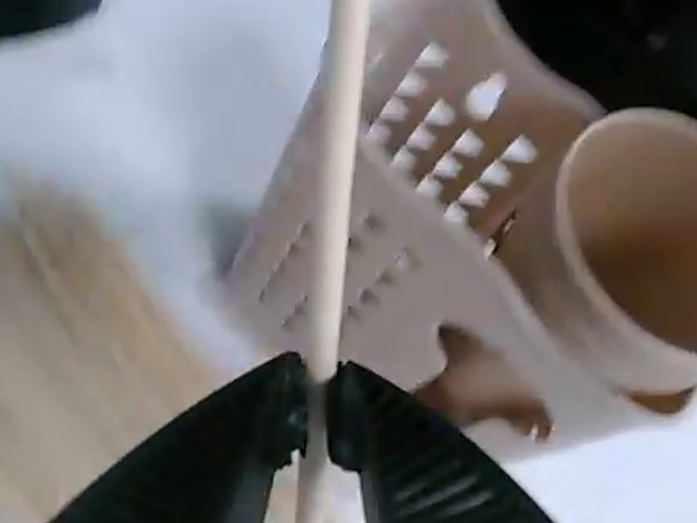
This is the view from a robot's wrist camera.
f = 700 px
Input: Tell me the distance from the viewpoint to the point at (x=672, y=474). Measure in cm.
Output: 38.1
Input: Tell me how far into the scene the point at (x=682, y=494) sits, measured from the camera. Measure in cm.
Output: 37.7
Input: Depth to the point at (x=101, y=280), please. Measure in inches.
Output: 12.3
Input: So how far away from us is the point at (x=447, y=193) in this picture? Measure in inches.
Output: 12.2
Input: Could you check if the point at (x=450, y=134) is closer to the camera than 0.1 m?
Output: no
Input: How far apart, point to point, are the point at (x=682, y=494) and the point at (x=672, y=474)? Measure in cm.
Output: 1.1
